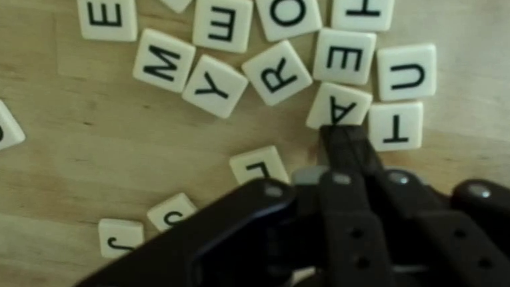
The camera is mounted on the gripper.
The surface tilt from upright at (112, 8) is 88°.
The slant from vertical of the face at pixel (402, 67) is 88°.
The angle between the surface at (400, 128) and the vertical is 89°.
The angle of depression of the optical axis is 59°.
